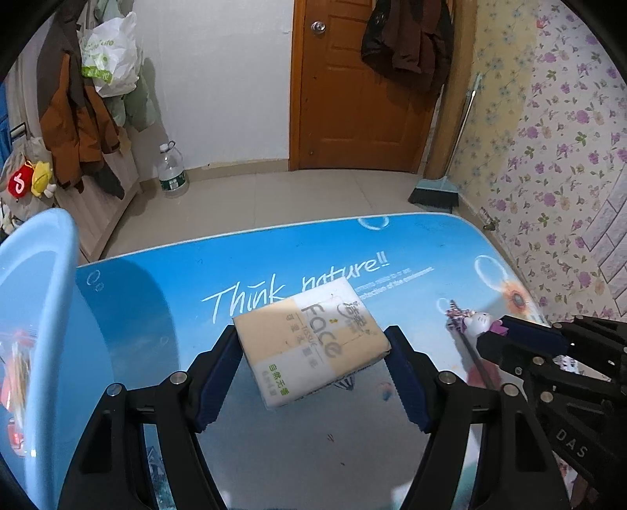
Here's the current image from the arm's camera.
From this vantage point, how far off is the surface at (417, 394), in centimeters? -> around 7.2 cm
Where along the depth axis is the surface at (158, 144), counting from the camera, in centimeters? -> around 110.2 cm
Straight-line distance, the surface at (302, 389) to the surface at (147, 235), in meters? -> around 1.266 m
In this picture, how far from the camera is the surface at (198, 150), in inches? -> around 48.0 in
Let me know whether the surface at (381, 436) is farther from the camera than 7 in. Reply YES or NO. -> NO
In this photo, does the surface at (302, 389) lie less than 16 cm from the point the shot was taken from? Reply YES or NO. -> YES
